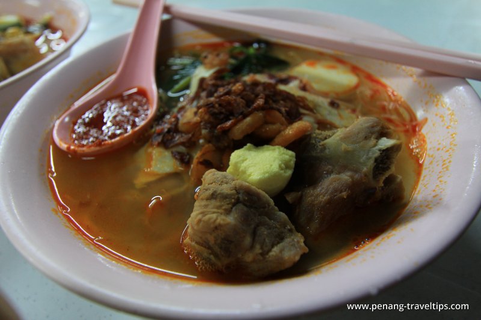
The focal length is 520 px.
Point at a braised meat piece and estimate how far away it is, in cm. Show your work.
Location: (239, 230)
Edge pixels: (195, 203), (294, 262)
Size in pixels = √((294 − 195)² + (262 − 203)²) = 115 px
Physical size ≈ 4.7 cm
Depth = focal length × physical size ÷ size in pixels = 520 × 4.7 ÷ 115 = 21.3 cm
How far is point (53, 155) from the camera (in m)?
0.28
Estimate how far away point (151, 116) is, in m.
0.30
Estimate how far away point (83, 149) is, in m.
0.28
